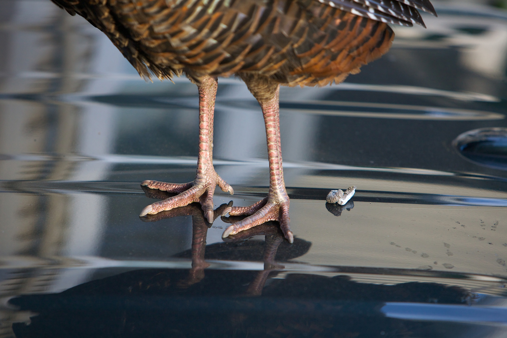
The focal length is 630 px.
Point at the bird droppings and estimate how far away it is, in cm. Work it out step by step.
Location: (340, 195)
Edges: (326, 200), (355, 191)
Apparent size = √((355 − 326)² + (200 − 191)²) = 30 px
Physical size ≈ 3.3 cm
Distance from the camera = focal length × physical size / apparent size = 630 × 3.3 / 30 = 69.3 cm
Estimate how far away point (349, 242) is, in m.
0.627
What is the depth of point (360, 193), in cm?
71.5
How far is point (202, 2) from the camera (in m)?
0.572
